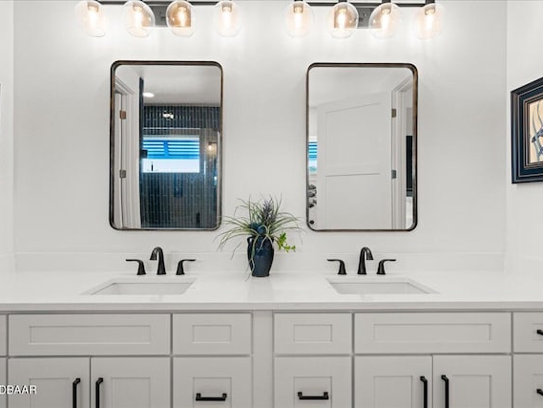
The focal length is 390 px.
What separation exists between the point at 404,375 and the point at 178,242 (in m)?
1.17

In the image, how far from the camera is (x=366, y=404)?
53.5 inches

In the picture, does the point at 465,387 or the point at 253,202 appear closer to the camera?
the point at 465,387

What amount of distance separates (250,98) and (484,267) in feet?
4.76

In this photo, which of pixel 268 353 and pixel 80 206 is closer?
pixel 268 353

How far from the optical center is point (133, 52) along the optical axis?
1935mm

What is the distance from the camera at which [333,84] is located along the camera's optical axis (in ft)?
6.42

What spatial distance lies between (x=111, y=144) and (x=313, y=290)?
122 centimetres

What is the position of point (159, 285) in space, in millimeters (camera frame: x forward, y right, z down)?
(1801, -524, 380)

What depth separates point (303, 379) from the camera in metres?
1.36

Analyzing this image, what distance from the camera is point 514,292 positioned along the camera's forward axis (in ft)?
4.89

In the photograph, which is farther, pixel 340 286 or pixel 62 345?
pixel 340 286

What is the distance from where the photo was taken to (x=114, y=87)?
1.92 meters

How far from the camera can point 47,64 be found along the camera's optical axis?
6.27 ft

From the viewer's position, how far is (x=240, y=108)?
6.38ft

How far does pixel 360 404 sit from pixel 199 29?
5.98 feet

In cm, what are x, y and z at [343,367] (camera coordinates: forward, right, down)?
(136, 25, 57)

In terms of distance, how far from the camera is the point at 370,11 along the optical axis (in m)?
1.94

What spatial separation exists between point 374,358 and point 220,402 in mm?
558

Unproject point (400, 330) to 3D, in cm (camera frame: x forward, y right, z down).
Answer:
(137, 45, 44)

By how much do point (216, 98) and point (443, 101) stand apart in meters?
1.15
